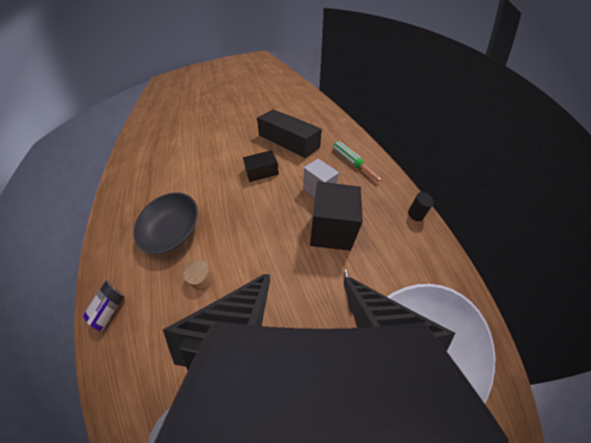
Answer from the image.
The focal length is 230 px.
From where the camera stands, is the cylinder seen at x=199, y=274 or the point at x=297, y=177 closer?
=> The cylinder seen at x=199, y=274.
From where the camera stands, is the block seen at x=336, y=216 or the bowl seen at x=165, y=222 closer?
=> The block.
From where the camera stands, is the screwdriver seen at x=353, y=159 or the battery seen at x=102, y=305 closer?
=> The battery.
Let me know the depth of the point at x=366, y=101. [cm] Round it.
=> 86 cm.
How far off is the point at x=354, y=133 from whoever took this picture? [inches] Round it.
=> 17 in.
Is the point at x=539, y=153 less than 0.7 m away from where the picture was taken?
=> Yes.
